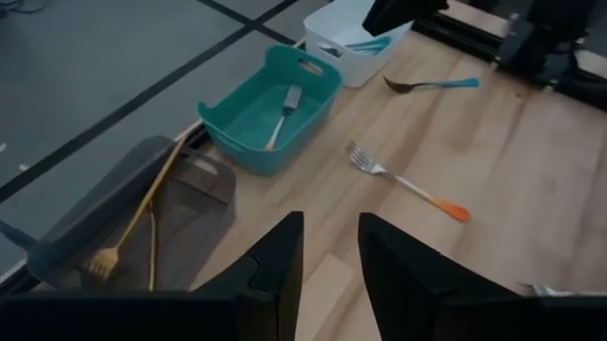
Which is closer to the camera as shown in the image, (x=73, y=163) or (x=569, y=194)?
(x=569, y=194)

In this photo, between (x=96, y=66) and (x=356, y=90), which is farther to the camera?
(x=96, y=66)

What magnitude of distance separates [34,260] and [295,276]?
0.41 m

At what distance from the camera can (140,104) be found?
1.71 meters

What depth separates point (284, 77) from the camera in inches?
22.80

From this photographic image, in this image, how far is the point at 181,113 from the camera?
168.9 centimetres

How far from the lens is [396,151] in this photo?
0.53 meters

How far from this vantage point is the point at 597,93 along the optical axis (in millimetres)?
611

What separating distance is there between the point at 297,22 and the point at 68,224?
6.921ft

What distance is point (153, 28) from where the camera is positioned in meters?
2.09

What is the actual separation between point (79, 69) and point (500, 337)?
7.404ft

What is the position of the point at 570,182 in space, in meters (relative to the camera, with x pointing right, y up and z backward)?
(0.419, -0.020, -0.518)

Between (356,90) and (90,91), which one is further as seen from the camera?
(90,91)

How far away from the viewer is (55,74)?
5.910 ft

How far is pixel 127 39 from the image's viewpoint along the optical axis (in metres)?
2.00

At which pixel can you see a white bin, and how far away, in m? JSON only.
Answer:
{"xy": [337, 29], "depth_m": 0.678}

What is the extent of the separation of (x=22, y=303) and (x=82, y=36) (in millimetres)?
2485

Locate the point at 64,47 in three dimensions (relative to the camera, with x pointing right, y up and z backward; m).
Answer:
(-1.385, 0.715, -1.935)
